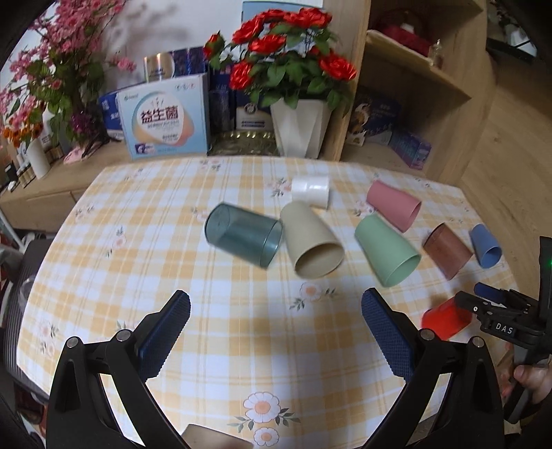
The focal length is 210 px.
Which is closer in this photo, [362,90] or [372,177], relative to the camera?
[372,177]

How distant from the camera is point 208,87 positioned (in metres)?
0.54

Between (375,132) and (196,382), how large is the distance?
3.044ft

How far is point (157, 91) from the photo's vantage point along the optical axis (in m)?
0.42

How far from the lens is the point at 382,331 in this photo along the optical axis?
0.263 feet

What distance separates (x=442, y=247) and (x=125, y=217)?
1.955ft

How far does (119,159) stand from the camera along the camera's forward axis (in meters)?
0.56

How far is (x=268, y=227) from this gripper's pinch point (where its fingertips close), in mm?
136

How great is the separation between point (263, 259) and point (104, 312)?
0.26 metres

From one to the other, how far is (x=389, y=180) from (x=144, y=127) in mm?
717

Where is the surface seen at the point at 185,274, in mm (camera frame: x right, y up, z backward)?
(-126, -64, -278)

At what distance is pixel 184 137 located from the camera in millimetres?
536

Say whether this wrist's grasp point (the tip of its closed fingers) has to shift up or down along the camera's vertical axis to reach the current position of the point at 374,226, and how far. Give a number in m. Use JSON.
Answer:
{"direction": "up", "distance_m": 0.040}

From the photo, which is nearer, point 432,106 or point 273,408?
point 273,408

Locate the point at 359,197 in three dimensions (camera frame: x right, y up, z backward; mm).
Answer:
(186, 72, -439)

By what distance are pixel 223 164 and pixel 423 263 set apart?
0.48 metres

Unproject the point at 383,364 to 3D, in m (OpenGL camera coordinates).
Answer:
(0.139, -0.172, -0.204)

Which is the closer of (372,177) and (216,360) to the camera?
(216,360)

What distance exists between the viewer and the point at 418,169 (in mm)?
649

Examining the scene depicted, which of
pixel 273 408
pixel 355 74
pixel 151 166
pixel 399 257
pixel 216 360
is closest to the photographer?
pixel 273 408

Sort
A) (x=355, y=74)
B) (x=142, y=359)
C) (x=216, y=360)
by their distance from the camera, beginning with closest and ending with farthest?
(x=142, y=359), (x=216, y=360), (x=355, y=74)

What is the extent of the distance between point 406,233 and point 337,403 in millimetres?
339

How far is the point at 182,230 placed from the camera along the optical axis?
1.089 ft

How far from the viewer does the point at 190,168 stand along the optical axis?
1.536 feet

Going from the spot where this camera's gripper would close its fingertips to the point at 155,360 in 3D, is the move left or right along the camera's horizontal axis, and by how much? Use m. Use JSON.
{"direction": "left", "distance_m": 0.048}

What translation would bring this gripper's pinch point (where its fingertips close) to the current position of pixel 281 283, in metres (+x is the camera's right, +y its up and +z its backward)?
(0.009, -0.038, -0.153)

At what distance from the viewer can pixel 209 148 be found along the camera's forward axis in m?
0.58
